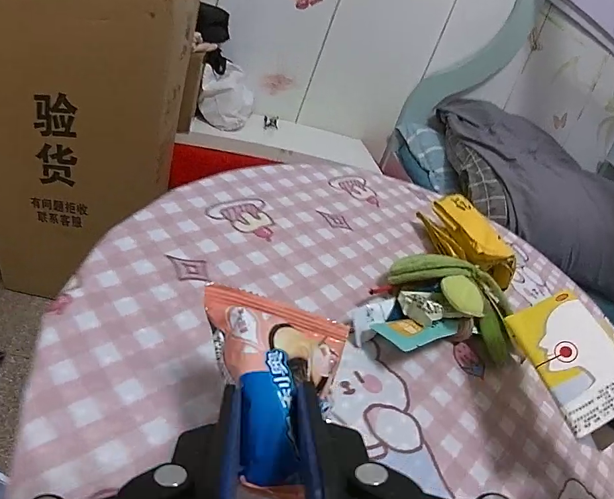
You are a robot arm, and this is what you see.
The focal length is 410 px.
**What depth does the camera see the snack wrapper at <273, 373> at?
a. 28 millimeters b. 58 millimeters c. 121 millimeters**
c.

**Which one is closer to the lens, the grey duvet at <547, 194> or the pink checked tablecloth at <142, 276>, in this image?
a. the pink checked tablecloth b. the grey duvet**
a.

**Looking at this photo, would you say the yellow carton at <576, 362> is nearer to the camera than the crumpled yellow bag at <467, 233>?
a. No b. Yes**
b.

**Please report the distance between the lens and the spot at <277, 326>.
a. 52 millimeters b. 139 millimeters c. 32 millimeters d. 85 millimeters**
b.

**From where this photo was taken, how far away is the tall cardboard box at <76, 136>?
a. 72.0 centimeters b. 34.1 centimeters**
a.

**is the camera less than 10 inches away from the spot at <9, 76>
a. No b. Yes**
a.

